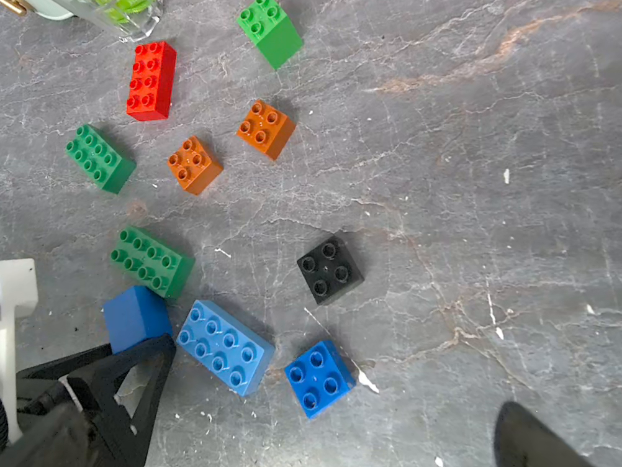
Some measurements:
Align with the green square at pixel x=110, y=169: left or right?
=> left
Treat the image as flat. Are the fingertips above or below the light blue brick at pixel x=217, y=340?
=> below
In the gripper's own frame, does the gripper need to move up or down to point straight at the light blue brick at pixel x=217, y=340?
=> down
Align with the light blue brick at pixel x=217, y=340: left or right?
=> left
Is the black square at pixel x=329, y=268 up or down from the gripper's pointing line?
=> down
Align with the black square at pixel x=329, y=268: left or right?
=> right
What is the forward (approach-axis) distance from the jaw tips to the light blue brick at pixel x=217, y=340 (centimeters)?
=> 15.1 cm
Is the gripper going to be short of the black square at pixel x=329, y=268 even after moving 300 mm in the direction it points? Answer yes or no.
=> no
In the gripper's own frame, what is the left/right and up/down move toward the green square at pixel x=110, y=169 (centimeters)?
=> left 16.0 cm / down 6.4 cm
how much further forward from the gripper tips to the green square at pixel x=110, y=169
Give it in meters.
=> 0.268 m
